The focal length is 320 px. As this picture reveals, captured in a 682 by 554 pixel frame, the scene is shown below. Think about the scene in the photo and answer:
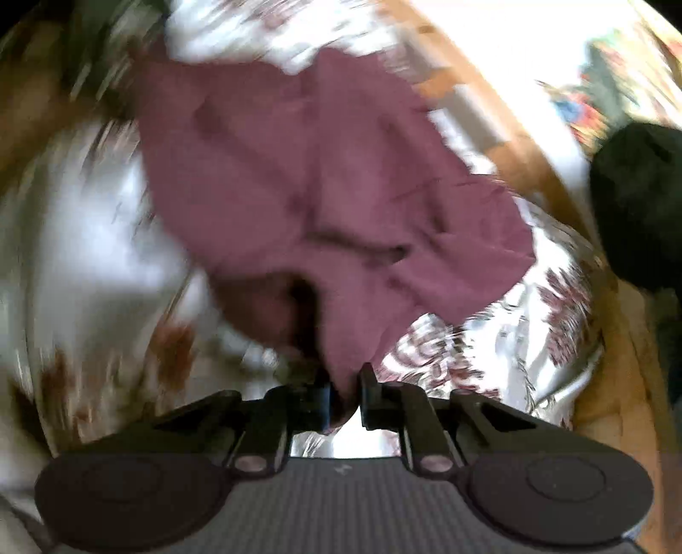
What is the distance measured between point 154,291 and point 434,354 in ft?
0.78

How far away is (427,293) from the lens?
0.942ft

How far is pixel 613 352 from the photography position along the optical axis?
0.40 metres

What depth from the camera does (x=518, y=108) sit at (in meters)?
0.52

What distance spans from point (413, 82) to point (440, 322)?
0.52 metres

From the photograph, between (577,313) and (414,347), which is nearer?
(414,347)

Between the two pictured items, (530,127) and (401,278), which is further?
(530,127)

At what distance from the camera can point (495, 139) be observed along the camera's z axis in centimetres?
53.7

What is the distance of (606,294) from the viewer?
445 millimetres

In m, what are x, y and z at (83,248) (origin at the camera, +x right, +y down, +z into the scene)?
(-0.136, -0.025, 0.121)

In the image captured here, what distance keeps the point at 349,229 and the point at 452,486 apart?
8.50 inches

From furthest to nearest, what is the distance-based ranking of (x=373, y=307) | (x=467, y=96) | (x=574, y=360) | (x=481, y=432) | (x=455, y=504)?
(x=467, y=96), (x=574, y=360), (x=373, y=307), (x=481, y=432), (x=455, y=504)

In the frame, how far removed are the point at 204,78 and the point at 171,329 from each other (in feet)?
0.69

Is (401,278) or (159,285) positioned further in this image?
(401,278)

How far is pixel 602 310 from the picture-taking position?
1.427 feet

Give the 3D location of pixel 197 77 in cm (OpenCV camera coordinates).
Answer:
(-12.4, -18.5, 19.8)

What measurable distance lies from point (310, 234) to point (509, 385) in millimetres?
252

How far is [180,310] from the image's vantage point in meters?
0.15

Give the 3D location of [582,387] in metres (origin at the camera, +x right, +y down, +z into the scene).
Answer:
(0.339, 0.128, 0.346)

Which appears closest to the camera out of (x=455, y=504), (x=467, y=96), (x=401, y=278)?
(x=455, y=504)

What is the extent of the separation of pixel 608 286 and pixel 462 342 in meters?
0.42

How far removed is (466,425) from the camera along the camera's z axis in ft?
0.23

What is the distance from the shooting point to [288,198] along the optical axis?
22.9 centimetres
